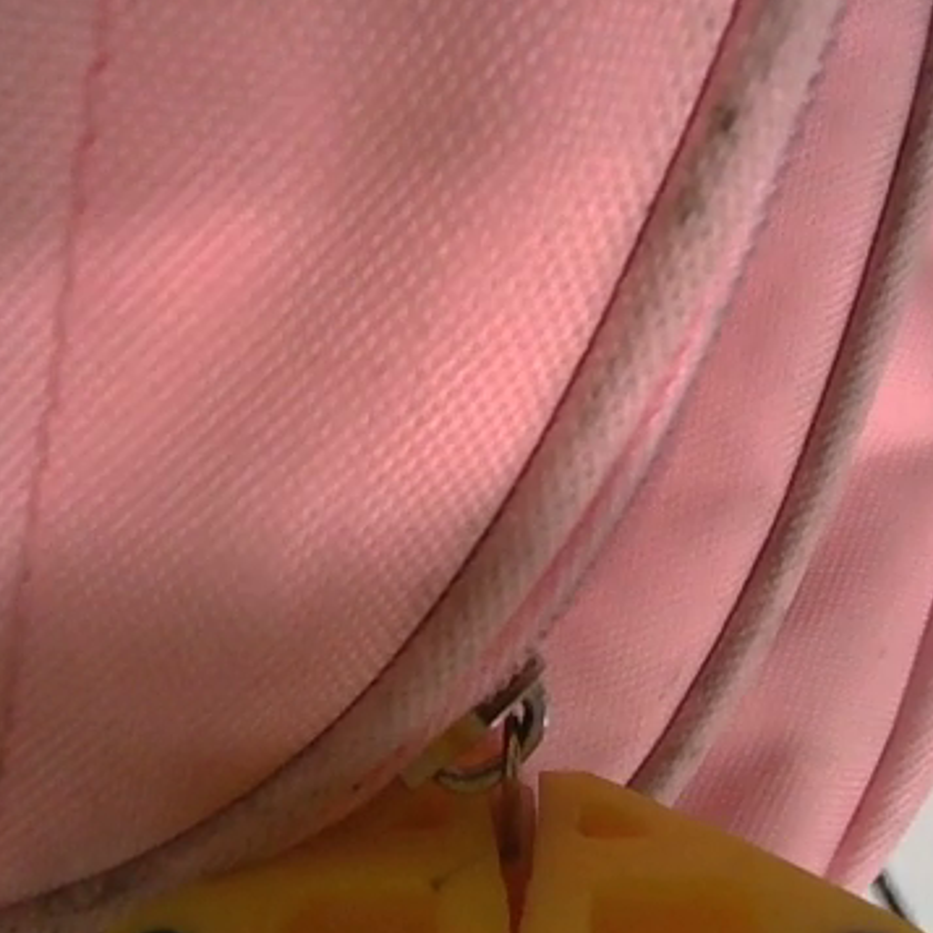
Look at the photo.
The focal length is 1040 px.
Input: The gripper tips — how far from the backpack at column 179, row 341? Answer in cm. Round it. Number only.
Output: 6
